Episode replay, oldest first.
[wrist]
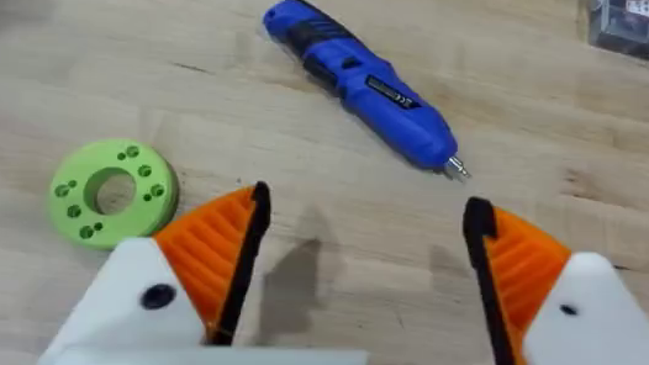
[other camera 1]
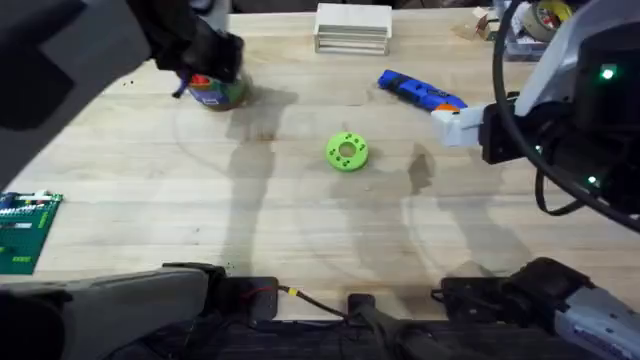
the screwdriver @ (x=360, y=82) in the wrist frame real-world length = 22.4 cm
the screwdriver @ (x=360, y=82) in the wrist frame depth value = 37.4 cm
